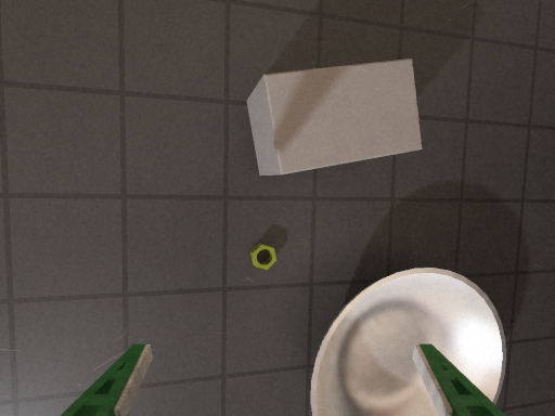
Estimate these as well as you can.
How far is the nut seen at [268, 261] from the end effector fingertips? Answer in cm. 9.2 cm
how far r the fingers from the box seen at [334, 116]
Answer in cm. 9.6 cm
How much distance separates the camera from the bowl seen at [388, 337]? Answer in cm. 21.0 cm
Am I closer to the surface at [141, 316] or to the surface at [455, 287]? The surface at [141, 316]
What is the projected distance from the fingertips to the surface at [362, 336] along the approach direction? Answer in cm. 8.7 cm
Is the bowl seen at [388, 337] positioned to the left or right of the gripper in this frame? Right
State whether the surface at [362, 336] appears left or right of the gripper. Right
